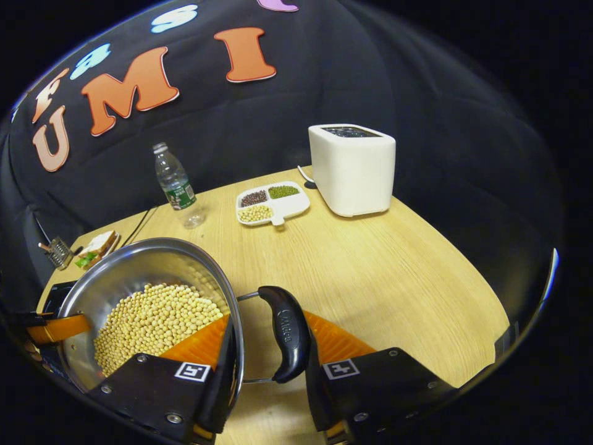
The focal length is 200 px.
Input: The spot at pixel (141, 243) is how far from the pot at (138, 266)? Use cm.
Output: approximately 3.8 centimetres
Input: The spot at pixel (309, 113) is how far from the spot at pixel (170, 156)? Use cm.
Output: approximately 46.4 centimetres
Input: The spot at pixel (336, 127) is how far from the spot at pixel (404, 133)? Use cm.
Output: approximately 46.3 centimetres
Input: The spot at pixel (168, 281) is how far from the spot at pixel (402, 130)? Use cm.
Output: approximately 89.1 centimetres
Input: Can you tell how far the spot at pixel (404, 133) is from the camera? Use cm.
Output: approximately 63.0 centimetres
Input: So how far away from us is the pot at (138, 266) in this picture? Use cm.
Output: approximately 18.3 centimetres
